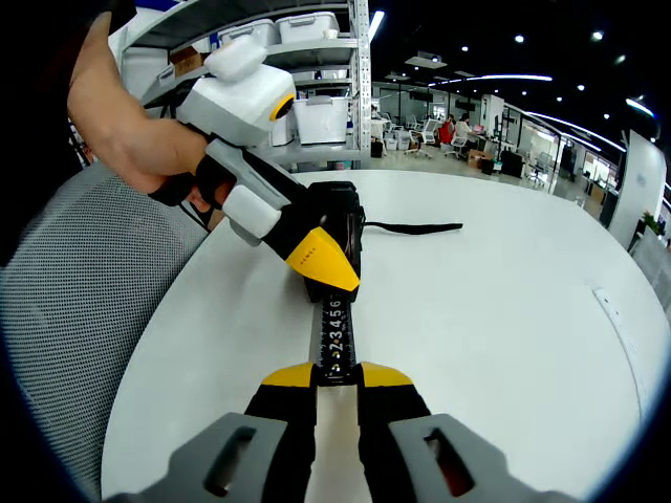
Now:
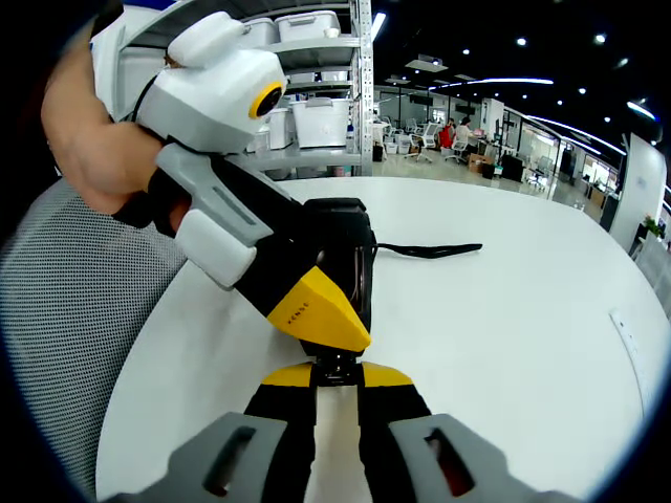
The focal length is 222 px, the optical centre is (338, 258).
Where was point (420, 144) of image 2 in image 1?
[420, 140]
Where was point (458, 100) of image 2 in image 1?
[458, 96]
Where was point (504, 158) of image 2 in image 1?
[504, 154]
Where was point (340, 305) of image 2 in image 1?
[337, 252]
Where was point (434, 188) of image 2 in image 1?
[426, 179]
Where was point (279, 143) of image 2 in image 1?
[281, 139]
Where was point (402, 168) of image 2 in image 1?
[401, 163]
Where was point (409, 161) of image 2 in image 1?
[408, 157]
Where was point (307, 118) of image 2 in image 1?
[308, 116]
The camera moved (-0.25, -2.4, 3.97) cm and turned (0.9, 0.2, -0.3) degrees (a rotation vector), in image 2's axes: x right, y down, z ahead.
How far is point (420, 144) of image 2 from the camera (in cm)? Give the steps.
In image 1: (420, 140)
Lens distortion: too large to triangulate
Estimated depth ≈ 384.0 cm
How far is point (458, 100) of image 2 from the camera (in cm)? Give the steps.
In image 1: (458, 96)
Lens distortion: too large to triangulate
Estimated depth ≈ 409.0 cm
